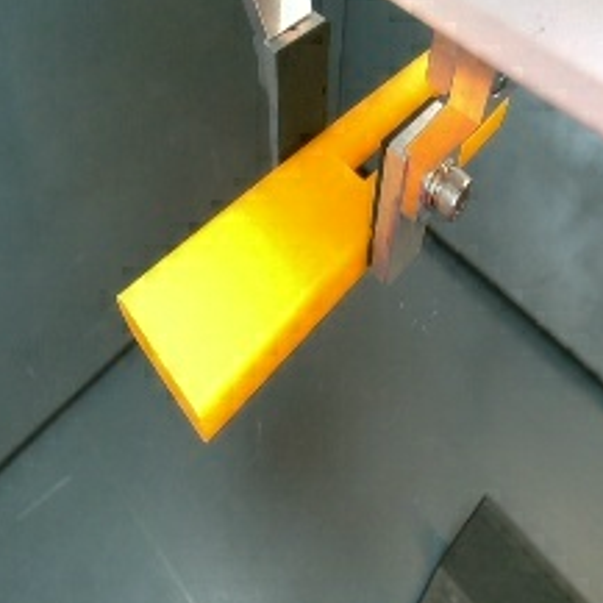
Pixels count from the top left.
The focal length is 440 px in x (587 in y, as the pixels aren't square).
Q1. Does the spot at (368, 220) lie farther from the camera than the spot at (415, 554)? Yes or no?
A1. No.

Q2. Identify whichever of the spot at (179, 420) and the spot at (223, 268) lies farther from the camera.
A2. The spot at (179, 420).

Q3. For the log: distance between the spot at (223, 268) and the spot at (179, 420)?
A3. 6.8 inches.

Q4. Calculate the distance from the spot at (415, 554) to the spot at (565, 320).
A4. 6.3 inches.

Q5. Depth estimate for the spot at (56, 43), please.
A5. 9.7 inches.

